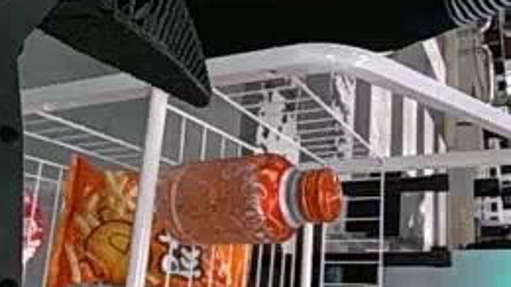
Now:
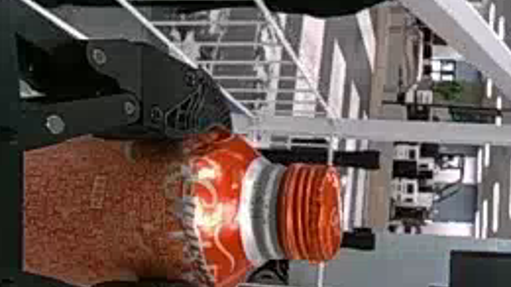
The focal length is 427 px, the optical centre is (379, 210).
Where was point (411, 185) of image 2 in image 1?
[495, 203]
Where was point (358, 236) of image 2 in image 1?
[434, 254]
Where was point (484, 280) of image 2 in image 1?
out of view
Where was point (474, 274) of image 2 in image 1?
out of view
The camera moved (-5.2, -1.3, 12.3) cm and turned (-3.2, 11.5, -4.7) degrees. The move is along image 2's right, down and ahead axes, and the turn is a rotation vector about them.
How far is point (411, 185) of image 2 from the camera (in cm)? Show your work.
Same point in image 1: (495, 203)
Lens distortion: small
Without the rotation = (495, 203) rotated by (3.2, -11.5, 4.7) degrees = (408, 185)
Shift in x = 408 − 411 = -3 px, too small to triangulate
Estimated depth ≈ 868.7 cm
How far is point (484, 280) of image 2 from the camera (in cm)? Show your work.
Same point in image 1: out of view, so can't triangulate
Estimated depth ≈ 129.3 cm
